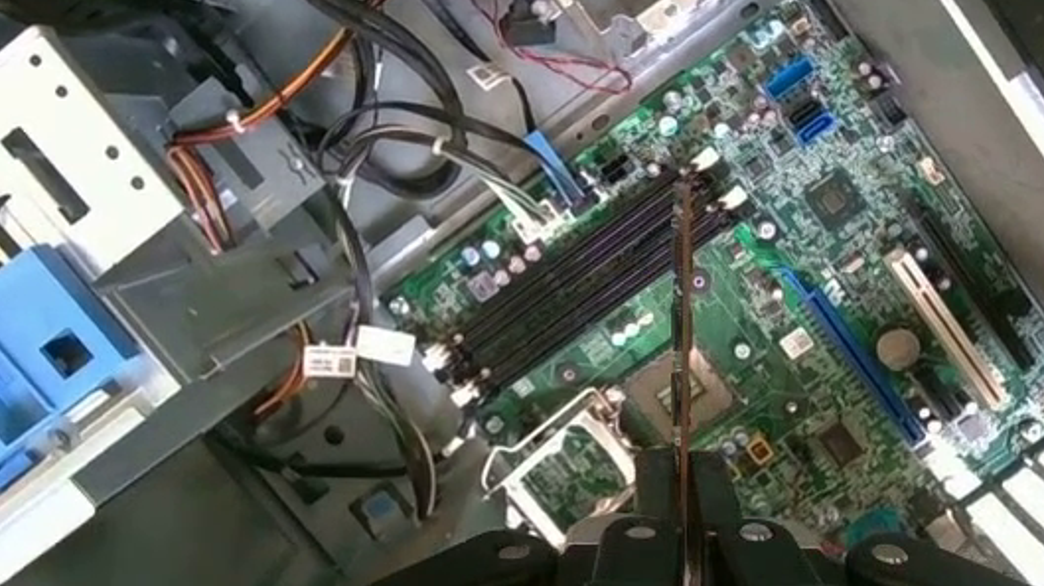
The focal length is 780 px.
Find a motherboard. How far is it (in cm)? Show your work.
Position in the image: (881, 366)
Endpoints: (501, 489), (962, 191)
Apparent size = √((962 − 501)² + (489 − 191)²) = 549 px
Physical size ≈ 24.8 cm
Depth = focal length × physical size ÷ apparent size = 780 × 24.8 ÷ 549 = 35.2 cm
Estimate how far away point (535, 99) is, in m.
0.353
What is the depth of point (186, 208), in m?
0.212
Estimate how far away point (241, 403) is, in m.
0.310
